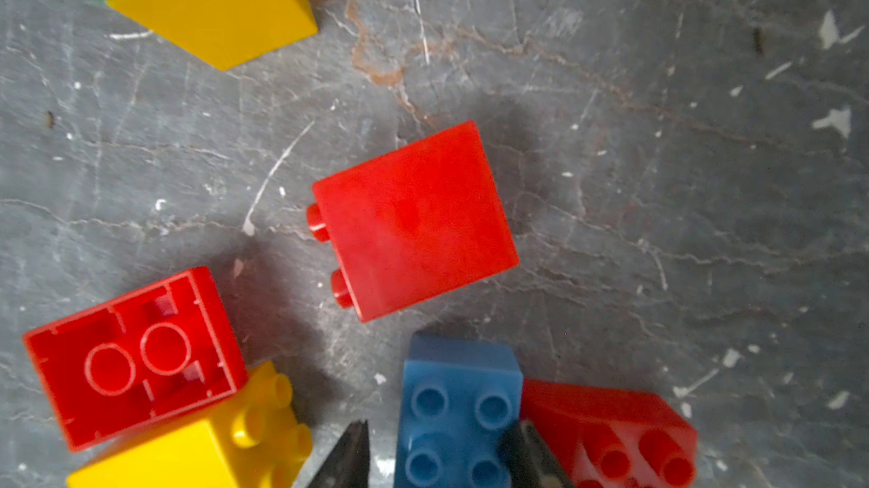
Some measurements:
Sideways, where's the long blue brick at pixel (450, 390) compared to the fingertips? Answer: 0.1 cm right
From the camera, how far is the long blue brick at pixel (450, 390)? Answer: approx. 9.4 cm
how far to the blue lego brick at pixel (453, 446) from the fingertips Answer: approx. 0.2 cm
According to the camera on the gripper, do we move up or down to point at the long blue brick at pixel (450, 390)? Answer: up
